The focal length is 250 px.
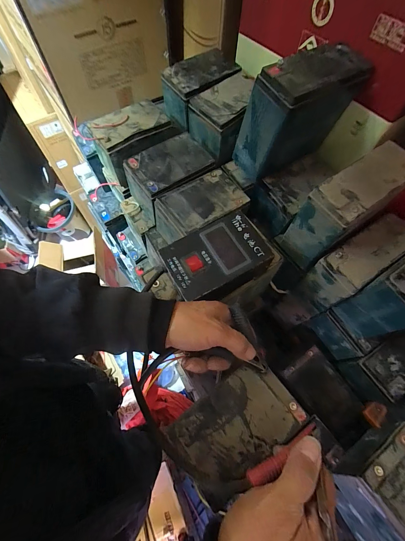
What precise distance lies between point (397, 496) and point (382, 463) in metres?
0.028

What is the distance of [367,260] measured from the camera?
0.406 meters

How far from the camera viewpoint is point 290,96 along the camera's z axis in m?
0.338

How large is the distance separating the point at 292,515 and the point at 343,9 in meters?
0.673

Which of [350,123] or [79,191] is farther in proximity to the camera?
[79,191]

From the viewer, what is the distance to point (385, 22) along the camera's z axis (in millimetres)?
354

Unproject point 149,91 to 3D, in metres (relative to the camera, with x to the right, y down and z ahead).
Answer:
(-0.155, -0.523, 0.736)

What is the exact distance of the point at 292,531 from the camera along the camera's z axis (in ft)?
0.604

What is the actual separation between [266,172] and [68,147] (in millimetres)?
998

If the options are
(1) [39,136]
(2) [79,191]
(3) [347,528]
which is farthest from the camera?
(2) [79,191]

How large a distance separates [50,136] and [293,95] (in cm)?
107.1

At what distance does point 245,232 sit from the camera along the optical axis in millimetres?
373

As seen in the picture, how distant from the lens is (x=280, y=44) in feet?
1.680

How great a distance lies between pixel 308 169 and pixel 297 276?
0.708 feet

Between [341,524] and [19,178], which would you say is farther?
[19,178]

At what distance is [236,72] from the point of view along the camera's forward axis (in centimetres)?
51.9

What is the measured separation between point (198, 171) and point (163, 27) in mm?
481

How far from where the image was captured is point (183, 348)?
28.4 centimetres

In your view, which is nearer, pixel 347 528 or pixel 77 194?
pixel 347 528

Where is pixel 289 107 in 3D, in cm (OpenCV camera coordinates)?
(12.1, -22.7, 34.9)

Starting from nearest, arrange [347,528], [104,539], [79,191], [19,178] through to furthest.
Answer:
[104,539] < [347,528] < [79,191] < [19,178]

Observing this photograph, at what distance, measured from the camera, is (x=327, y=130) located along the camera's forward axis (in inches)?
18.95

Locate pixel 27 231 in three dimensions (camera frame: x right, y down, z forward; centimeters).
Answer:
(-93.4, -20.8, 133.8)
